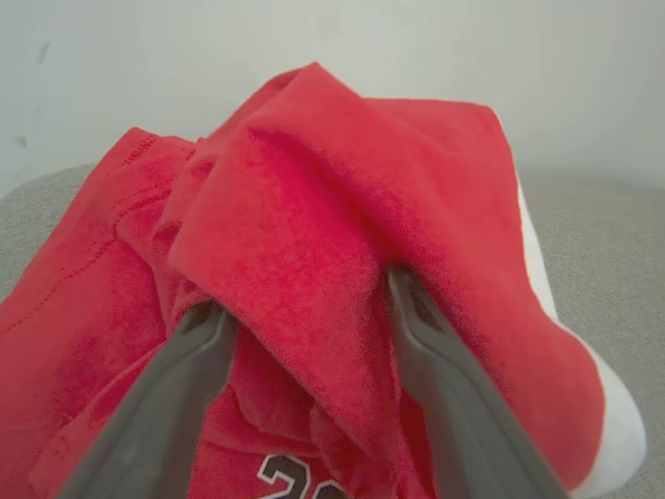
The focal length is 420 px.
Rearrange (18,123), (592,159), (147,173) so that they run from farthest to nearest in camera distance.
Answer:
(592,159) → (18,123) → (147,173)

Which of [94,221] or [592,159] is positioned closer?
[94,221]

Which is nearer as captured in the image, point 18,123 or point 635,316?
point 635,316

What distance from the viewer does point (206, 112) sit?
0.42m

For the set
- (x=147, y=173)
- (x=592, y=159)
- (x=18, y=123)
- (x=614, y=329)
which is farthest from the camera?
(x=592, y=159)

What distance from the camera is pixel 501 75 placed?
0.47 meters

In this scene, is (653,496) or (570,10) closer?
(653,496)

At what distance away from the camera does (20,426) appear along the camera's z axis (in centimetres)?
11.6

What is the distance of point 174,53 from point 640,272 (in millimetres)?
422

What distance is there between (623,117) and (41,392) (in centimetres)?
69.3

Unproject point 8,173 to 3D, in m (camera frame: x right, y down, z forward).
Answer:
(-0.336, -0.080, 0.411)

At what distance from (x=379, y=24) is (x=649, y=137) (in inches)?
18.78

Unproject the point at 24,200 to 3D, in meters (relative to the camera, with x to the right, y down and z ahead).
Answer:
(-0.184, -0.030, 0.237)

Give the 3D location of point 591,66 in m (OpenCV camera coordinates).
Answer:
(0.307, -0.218, 0.480)

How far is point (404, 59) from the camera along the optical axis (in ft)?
1.40

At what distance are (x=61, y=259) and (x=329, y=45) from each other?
0.34 metres

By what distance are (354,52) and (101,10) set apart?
0.23 m

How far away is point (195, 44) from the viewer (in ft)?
1.21

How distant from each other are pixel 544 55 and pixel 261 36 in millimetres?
315

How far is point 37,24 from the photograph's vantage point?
0.33 m

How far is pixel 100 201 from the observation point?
0.14 m

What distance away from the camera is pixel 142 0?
33.4cm

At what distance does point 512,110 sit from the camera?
50.7cm
